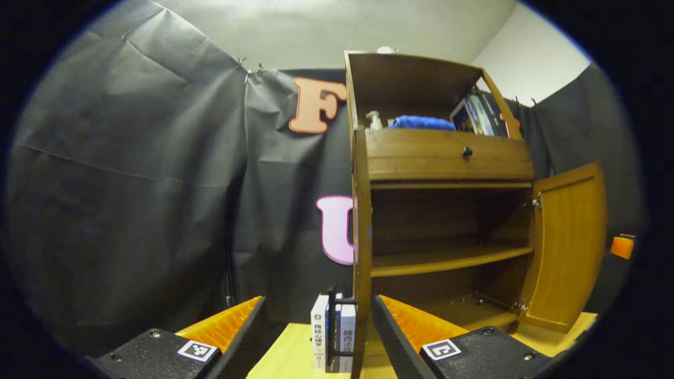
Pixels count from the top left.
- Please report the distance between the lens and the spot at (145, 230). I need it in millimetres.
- Around 316 mm.
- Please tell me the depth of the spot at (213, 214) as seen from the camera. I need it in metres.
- Around 0.524 m.
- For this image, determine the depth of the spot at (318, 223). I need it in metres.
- Around 0.792 m.
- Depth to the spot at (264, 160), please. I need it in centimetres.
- Around 74.2 cm.
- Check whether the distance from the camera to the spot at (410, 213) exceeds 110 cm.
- No.
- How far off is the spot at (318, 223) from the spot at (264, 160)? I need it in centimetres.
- Around 33.5 cm.
